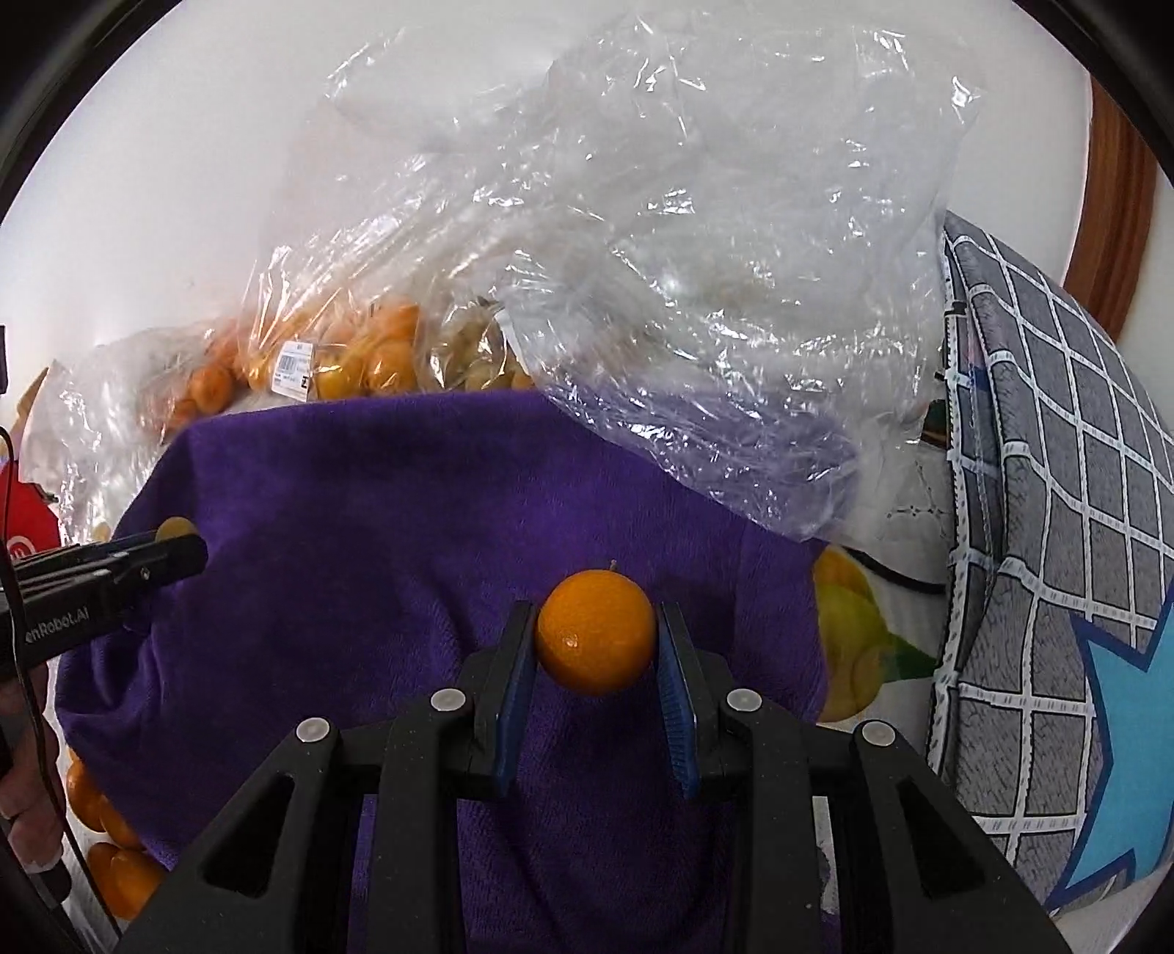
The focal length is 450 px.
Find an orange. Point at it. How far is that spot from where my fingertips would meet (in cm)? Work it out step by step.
Where the fingertips would meet: at (599, 623), depth ≈ 12.9 cm
Orange: at (596, 624), depth ≈ 10.3 cm
Ahead = object depth - fingertip depth = 10.3 - 12.9 = -2.6 cm
Right of the fingertips ≈ -0.1 cm
Down from the fingertips ≈ -0.7 cm
Straight-line distance = √(ahead² + right² + down²) = √((-2.6)² + (-0.1)² + (-0.7)²) = 2.7 cm
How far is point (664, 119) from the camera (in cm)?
12.4
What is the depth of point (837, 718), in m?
0.117
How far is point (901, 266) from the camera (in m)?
0.107
